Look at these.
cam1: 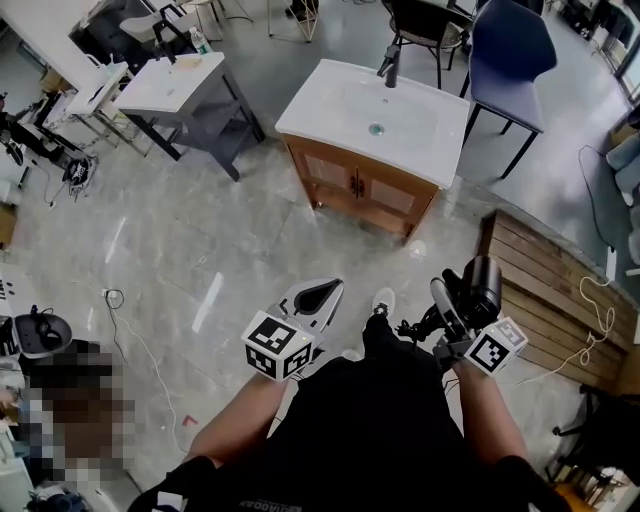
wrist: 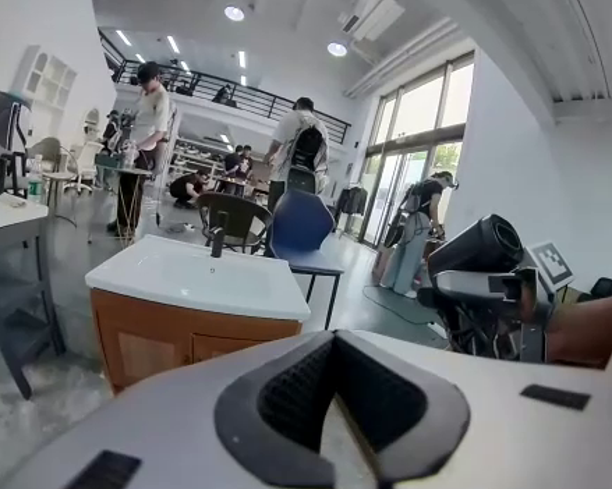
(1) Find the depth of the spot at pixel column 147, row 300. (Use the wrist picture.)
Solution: 0.48 m
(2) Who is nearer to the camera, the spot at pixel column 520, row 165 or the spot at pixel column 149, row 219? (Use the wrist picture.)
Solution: The spot at pixel column 520, row 165
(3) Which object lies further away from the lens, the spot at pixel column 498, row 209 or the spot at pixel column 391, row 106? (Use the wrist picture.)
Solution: The spot at pixel column 391, row 106
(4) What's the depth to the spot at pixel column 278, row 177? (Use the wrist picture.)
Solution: 1.84 m
